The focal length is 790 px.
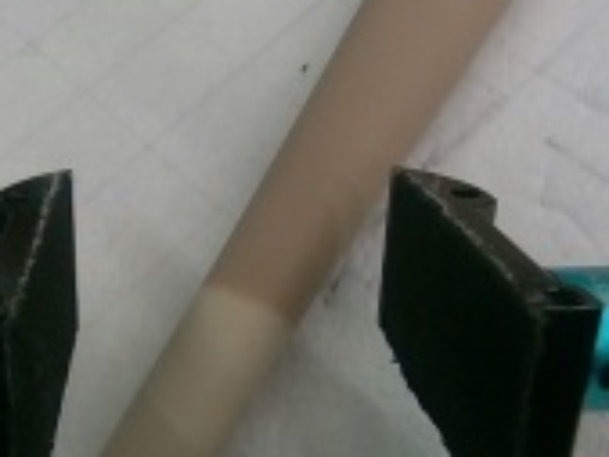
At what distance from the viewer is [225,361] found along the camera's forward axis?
4.23 inches

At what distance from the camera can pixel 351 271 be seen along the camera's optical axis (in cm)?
12.7

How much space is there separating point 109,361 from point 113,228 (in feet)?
0.079

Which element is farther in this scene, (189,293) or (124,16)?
(124,16)

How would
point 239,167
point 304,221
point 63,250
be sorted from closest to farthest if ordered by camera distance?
point 63,250
point 304,221
point 239,167

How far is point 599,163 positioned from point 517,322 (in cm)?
7.1

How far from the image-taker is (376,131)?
0.386 feet

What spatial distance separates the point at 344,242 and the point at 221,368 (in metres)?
0.027

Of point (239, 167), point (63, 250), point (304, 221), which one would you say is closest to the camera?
point (63, 250)

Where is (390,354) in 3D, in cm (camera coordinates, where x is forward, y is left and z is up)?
(12.1, -1.2, -1.9)

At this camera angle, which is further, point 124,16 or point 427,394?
point 124,16

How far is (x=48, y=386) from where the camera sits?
0.080 metres

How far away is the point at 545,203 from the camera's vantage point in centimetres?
13.2

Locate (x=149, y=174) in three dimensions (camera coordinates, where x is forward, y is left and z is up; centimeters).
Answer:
(13.8, 2.8, 1.0)

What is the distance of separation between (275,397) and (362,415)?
13 mm

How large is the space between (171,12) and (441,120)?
5.8cm

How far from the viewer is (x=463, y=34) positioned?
13.3 cm

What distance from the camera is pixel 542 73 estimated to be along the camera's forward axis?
14.4 centimetres

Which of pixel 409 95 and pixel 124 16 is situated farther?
pixel 124 16

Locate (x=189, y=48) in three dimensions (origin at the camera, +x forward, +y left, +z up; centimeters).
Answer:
(15.1, 2.3, 3.5)

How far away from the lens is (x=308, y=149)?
116mm

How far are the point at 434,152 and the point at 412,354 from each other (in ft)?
0.171

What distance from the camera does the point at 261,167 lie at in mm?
137
